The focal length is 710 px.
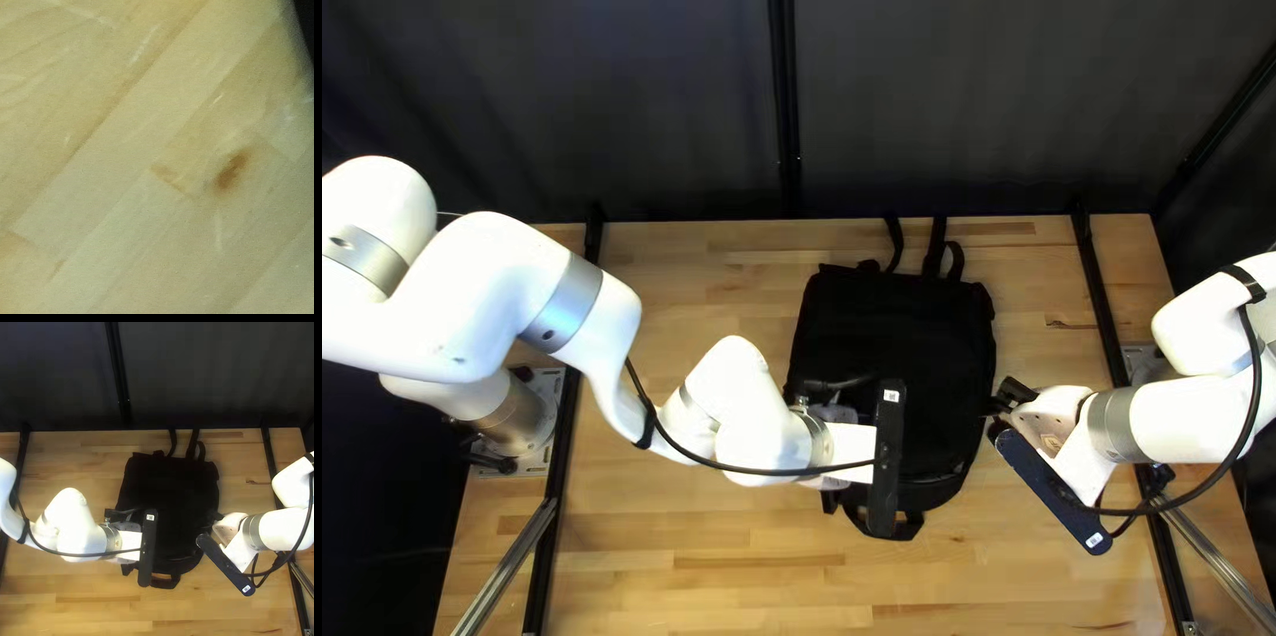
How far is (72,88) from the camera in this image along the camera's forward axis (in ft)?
0.986

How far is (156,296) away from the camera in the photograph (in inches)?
13.61

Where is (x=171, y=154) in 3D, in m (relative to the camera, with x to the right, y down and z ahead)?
(0.007, -0.001, 0.321)

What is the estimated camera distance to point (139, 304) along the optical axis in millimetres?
345

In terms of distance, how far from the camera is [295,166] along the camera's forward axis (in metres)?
0.338

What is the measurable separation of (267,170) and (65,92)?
0.099m

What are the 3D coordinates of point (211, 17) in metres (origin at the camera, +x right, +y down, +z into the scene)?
(0.024, -0.059, 0.303)

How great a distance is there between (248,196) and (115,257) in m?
0.067

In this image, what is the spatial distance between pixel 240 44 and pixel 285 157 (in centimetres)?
6.0

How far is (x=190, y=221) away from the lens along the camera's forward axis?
33.5 cm

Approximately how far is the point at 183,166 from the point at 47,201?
0.059m

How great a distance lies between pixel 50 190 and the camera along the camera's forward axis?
1.031ft

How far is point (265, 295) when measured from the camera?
1.186 ft

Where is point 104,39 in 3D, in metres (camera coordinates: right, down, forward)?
(-0.019, -0.047, 0.296)

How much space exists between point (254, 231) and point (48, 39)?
131 mm

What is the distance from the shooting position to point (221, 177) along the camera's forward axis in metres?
0.331

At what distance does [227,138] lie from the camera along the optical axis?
325 mm
